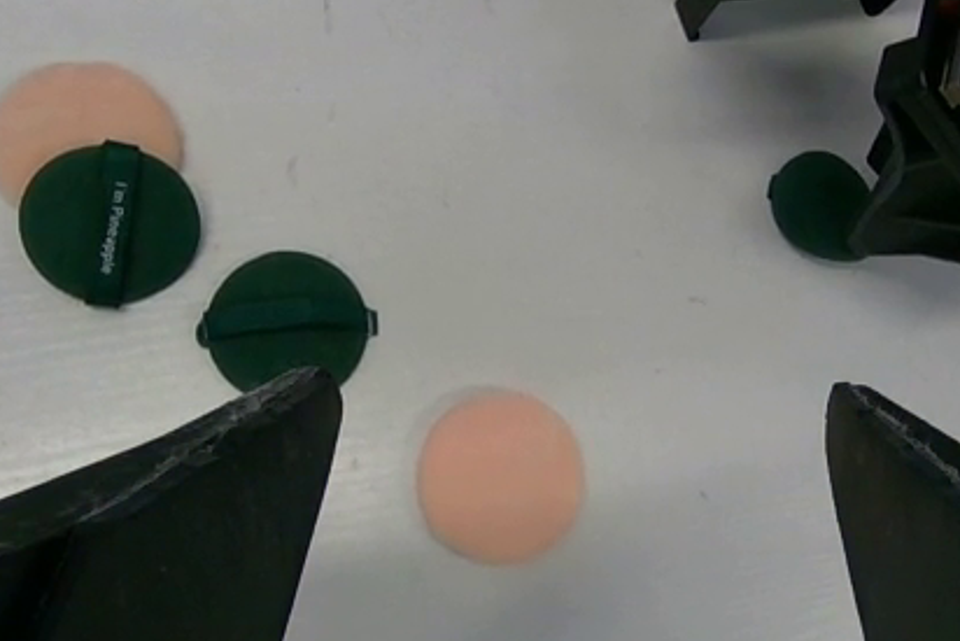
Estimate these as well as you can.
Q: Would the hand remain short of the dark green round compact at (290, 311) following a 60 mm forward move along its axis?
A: Yes
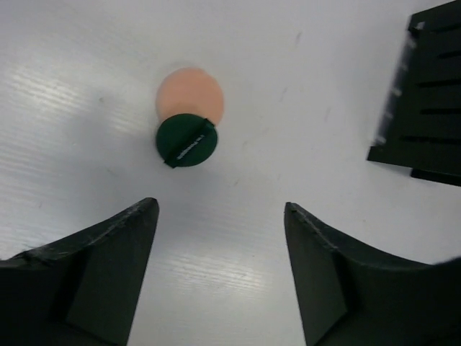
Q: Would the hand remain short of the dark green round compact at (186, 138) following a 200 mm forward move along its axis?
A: No
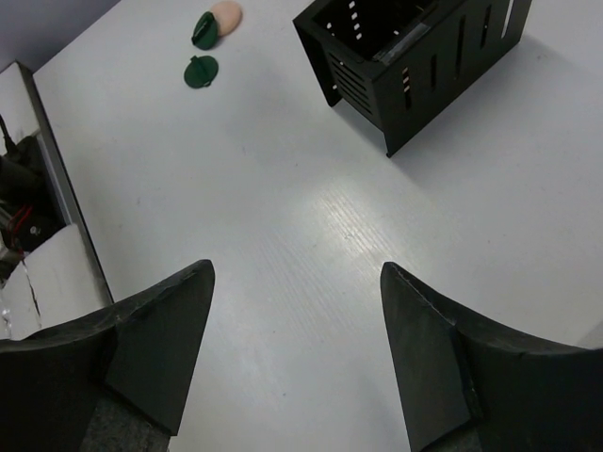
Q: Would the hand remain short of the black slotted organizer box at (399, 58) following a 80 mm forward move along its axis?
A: Yes
